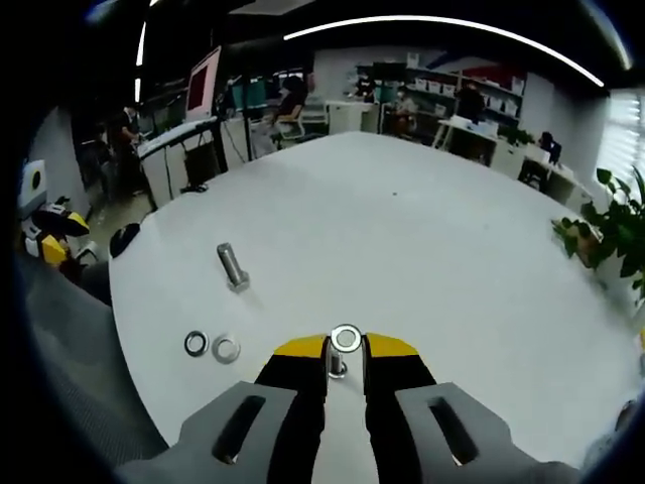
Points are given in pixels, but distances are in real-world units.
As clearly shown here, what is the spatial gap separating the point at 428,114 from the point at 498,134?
2.774 meters

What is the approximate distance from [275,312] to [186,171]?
2.176 metres

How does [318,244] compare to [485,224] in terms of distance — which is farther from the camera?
[485,224]

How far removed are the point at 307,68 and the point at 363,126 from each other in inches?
90.31

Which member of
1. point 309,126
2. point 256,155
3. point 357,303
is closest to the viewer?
point 357,303

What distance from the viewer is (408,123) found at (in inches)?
162.61

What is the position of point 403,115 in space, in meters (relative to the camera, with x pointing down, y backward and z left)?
(-2.775, -3.978, -1.462)

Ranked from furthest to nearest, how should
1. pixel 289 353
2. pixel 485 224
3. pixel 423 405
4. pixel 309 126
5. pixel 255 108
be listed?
pixel 309 126, pixel 255 108, pixel 485 224, pixel 289 353, pixel 423 405

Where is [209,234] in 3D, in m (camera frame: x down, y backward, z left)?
(-0.013, -0.352, 0.242)

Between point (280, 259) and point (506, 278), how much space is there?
0.372m

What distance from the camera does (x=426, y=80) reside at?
4043 millimetres

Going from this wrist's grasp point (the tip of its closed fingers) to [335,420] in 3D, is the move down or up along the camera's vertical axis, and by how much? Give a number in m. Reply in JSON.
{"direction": "down", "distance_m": 0.111}

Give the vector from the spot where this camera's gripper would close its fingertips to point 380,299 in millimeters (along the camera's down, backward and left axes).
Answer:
(18, -128, -42)

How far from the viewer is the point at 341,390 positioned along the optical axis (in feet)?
0.560

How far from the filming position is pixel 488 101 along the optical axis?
328.1cm

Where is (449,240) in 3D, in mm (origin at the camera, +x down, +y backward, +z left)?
(-1, -348, -202)

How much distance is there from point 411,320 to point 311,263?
15.6 centimetres

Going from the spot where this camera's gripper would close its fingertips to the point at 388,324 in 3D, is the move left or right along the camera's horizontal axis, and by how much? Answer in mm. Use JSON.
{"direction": "right", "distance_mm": 48}

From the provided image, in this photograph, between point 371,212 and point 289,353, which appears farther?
point 371,212

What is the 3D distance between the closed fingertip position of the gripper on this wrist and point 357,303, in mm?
128

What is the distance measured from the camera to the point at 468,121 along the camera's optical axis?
241.4cm

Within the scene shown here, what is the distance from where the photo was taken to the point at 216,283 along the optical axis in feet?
0.873

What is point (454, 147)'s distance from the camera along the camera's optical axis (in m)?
3.589

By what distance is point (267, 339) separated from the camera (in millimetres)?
211

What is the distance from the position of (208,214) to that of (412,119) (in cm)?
501.3

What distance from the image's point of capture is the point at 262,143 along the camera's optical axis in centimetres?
217.0
